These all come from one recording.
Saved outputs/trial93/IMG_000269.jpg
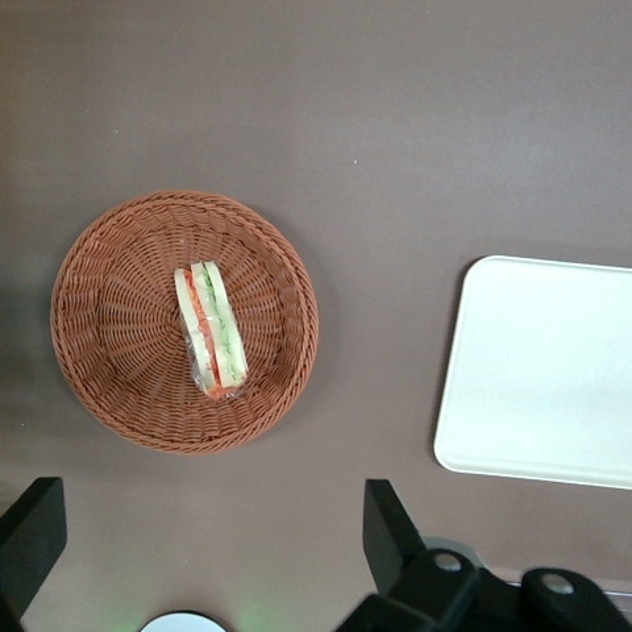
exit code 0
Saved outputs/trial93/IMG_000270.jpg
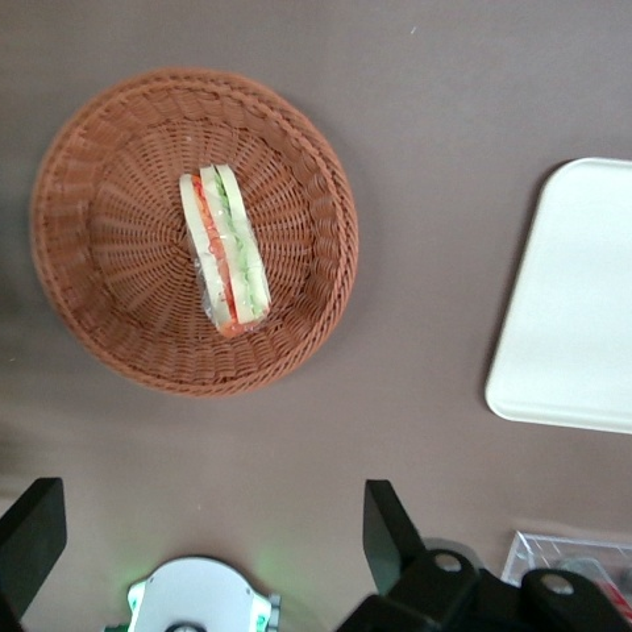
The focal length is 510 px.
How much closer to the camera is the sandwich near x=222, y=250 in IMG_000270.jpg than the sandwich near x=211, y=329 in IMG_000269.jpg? 100 millimeters
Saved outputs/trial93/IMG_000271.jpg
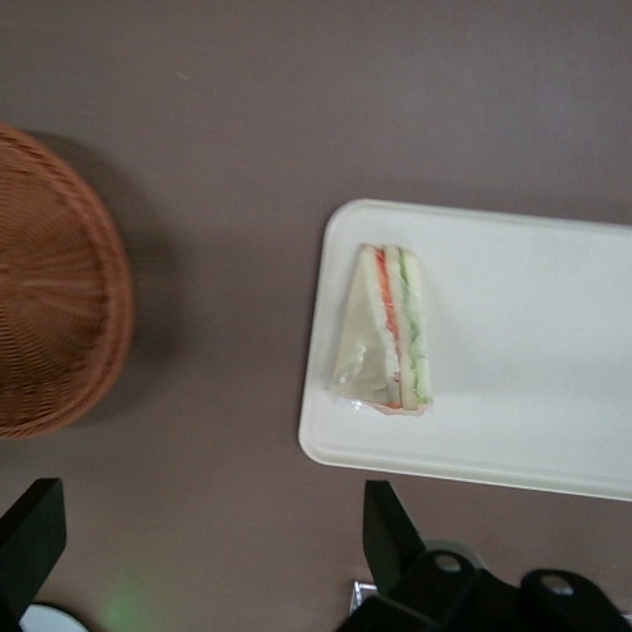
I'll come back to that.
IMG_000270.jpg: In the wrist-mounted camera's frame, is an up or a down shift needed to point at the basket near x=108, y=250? up
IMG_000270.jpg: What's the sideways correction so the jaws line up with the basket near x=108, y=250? 131 millimeters to the left
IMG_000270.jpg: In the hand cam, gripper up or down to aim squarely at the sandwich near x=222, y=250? up
